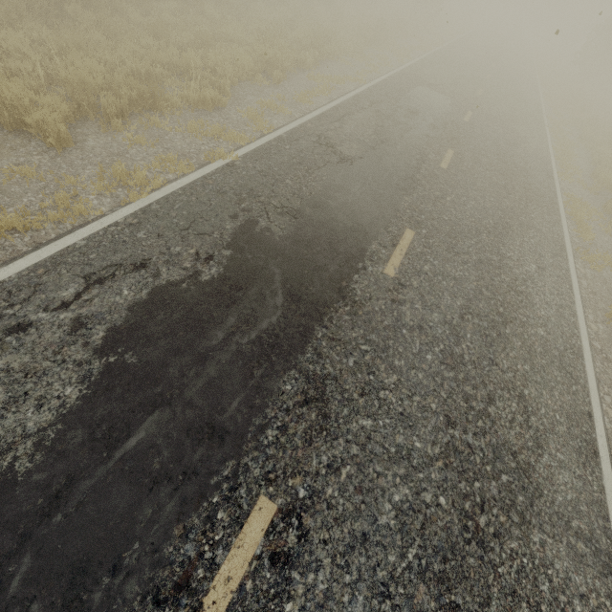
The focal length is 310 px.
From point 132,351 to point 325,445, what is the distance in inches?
85.0

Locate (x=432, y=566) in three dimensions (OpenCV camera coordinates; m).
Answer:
(1.11, 2.29, 2.69)

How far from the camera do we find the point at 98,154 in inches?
201

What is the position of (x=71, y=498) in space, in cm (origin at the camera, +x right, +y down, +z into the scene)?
(-177, 145, 231)

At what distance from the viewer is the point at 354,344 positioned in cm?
385

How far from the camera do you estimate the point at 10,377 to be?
8.88ft

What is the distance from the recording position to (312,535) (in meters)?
2.57

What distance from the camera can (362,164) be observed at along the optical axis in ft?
22.6

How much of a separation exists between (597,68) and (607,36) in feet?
8.29

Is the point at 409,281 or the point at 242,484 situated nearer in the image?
the point at 242,484

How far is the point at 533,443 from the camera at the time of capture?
379 cm

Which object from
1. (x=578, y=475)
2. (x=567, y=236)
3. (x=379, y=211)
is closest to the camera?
(x=578, y=475)

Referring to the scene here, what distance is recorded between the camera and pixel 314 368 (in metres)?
3.50

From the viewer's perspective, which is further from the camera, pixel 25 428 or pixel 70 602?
pixel 25 428

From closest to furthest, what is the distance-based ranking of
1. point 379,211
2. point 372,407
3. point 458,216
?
point 372,407 → point 379,211 → point 458,216

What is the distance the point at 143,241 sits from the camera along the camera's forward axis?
403 centimetres

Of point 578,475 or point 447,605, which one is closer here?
point 447,605

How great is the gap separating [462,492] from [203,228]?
454 centimetres

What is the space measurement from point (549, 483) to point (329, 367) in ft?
9.41

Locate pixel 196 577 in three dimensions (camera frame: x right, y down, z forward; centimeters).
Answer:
(-80, 198, 223)

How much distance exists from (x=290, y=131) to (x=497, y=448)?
23.7ft

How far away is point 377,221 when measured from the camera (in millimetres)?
5664
